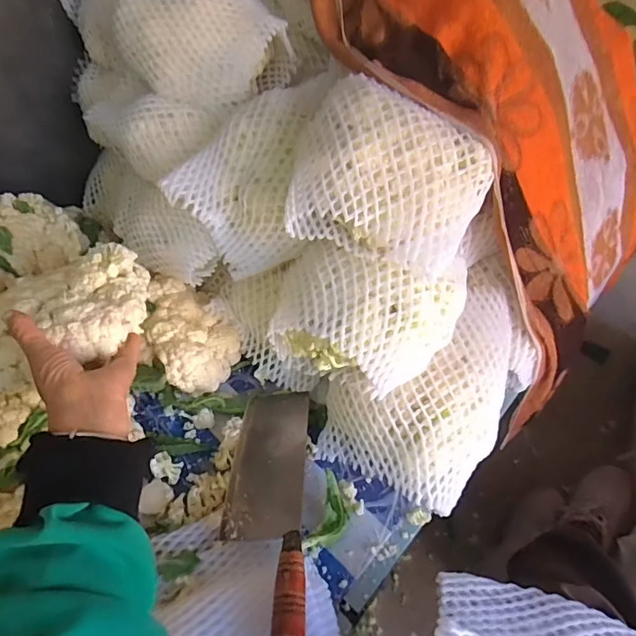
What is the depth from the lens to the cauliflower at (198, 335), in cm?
60.6
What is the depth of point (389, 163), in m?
0.409
